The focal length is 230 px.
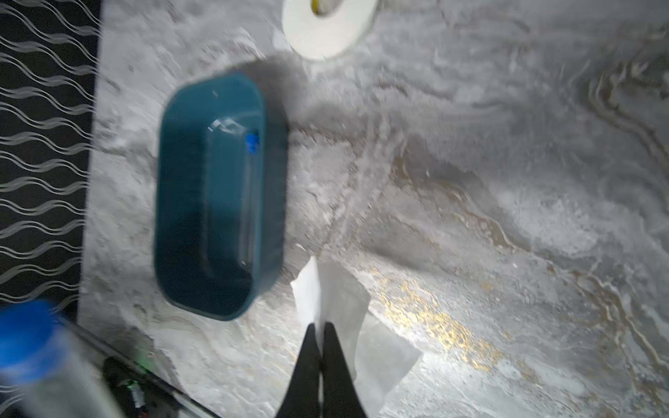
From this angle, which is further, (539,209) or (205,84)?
(205,84)

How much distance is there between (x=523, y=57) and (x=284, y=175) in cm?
25.0

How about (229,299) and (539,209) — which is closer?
(539,209)

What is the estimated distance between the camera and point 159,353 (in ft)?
1.243

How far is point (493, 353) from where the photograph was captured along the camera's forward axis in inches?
7.97

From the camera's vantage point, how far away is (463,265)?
213 millimetres

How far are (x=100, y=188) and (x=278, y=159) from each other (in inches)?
17.28

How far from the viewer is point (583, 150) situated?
0.602 feet

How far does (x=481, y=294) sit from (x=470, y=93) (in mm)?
170

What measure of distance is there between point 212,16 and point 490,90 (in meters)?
0.388

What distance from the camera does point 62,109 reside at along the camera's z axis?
49.0 cm

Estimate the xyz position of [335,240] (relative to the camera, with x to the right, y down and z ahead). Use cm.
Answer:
(1.2, 3.8, 26.4)

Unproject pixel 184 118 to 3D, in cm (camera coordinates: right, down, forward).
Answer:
(-18.3, -10.5, 30.6)

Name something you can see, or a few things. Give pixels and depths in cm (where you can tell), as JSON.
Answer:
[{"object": "teal tray", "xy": [162, 182], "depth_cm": 29.5}, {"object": "white tissue", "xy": [344, 300]}]

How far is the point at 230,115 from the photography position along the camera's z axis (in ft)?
1.050

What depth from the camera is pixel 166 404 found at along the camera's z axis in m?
0.353

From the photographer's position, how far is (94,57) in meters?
0.525

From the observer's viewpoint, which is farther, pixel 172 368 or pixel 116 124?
pixel 116 124
